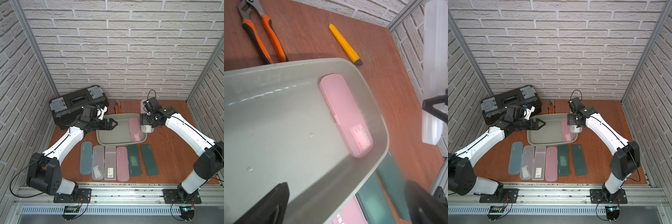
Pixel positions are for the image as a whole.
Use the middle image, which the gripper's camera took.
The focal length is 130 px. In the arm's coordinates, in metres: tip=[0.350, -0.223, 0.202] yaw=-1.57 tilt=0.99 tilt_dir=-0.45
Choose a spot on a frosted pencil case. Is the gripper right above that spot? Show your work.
Frosted pencil case: at (435, 48)
Spot straight below the gripper: (295, 176)
Offset right in the image ≈ 0.127 m
Offset up in the image ≈ 0.166 m
Image right, in the arm's axes = (cos(yaw), sin(yaw)) = (cos(-1.57), sin(-1.57)) = (0.001, -1.000)
Image up, in the arm's axes = (-sin(yaw), cos(yaw)) = (1.000, 0.001)
Move = offset right × image right + offset up × image up = 0.127 × (0.001, -1.000) + 0.166 × (1.000, 0.001) = (0.166, -0.127) m
Goal = tip + move = (0.350, -0.223) + (0.166, -0.127) = (0.516, -0.350) m
Length of the move = √(0.166² + (-0.127)²) = 0.209 m
Lined up (within 0.02 m)? 0.209 ≥ 0.02, so no
